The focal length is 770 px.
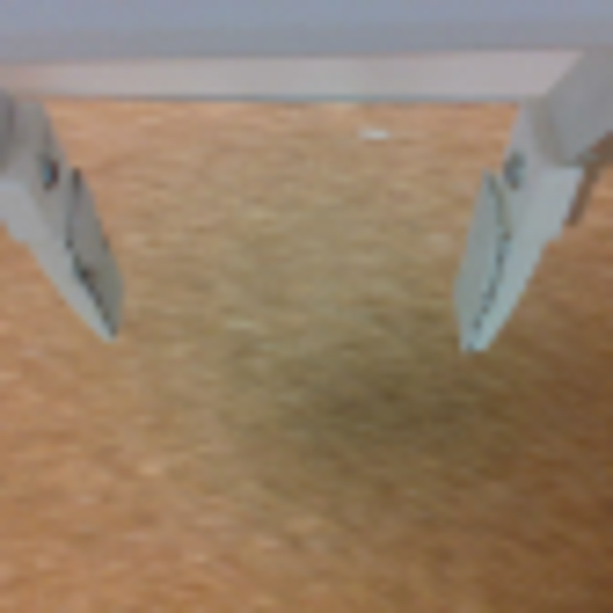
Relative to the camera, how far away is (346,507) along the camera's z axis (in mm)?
184

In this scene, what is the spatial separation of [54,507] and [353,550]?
0.245 feet

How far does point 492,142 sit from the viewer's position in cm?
20.0

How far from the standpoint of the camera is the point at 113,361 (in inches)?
7.81

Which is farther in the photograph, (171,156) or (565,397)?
(171,156)

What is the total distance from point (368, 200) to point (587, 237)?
5.5cm

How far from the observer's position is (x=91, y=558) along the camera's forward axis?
0.189 meters

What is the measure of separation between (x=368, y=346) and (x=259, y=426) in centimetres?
3.4

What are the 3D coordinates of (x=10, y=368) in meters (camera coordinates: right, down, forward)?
(-0.078, 0.016, 0.200)

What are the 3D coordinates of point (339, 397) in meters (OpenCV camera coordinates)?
(0.006, 0.022, 0.190)

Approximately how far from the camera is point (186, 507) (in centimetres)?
18.8

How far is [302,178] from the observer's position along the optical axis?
20.4cm

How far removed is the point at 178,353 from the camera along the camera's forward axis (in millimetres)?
197

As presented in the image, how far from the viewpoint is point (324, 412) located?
0.190 m

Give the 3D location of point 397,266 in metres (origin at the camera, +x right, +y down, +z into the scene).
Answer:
(0.021, -0.011, 0.196)

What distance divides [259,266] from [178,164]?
3.7 centimetres

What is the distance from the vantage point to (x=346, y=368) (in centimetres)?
19.2

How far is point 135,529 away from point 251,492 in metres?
0.030

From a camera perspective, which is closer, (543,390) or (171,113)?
(543,390)

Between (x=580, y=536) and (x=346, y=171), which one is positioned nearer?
(x=580, y=536)

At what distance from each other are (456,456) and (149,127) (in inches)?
4.73
